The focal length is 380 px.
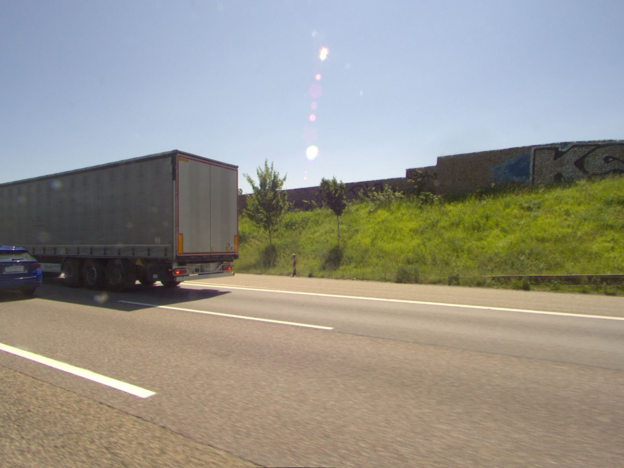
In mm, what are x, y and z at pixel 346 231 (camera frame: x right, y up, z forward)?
(2088, 163, 23851)

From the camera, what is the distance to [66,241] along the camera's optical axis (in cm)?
1298

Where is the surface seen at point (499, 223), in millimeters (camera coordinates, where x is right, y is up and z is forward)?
(9169, 485, 19319)

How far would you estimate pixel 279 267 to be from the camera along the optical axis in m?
22.3

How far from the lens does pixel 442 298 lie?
1096cm

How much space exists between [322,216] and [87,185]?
1652cm

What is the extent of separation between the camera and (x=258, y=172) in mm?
23800

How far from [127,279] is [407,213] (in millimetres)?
16480

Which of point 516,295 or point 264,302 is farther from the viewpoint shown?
point 516,295

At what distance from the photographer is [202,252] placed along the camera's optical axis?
35.7 ft

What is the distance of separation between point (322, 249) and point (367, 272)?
14.8 ft

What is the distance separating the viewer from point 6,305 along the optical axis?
8.90 m

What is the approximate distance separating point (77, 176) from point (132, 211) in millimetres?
3306

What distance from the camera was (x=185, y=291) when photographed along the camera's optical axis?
1199 cm

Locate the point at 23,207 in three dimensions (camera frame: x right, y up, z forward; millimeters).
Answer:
(-11464, 999, 14661)

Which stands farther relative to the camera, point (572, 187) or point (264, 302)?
point (572, 187)

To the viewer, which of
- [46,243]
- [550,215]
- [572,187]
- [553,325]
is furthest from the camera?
[572,187]

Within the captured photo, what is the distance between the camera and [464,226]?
1984 centimetres

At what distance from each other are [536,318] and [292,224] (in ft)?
66.9

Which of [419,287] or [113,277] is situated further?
[419,287]

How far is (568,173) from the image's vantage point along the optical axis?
21.1 m

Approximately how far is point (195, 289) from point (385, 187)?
1696cm

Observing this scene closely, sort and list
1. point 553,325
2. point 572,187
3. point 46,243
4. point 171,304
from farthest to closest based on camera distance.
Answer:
1. point 572,187
2. point 46,243
3. point 171,304
4. point 553,325
